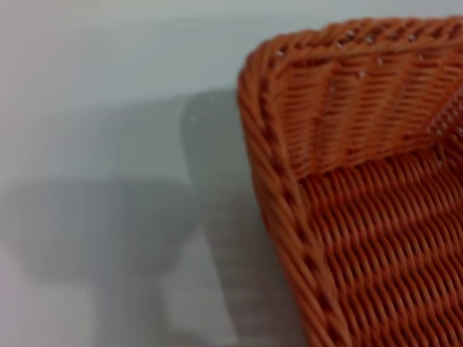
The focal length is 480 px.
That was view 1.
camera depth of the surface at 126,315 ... 23.5 cm
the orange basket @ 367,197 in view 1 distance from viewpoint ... 28.9 cm
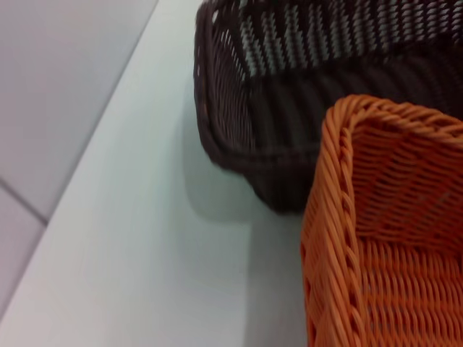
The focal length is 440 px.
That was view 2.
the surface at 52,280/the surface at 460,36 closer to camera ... The surface at 52,280
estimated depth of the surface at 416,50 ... 47.0 cm
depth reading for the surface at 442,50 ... 46.6 cm
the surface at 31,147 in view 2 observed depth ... 39.0 cm
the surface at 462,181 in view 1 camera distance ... 30.9 cm
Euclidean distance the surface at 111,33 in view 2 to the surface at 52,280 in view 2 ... 27.6 cm
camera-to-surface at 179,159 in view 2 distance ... 43.4 cm
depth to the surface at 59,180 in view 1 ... 25.8 cm
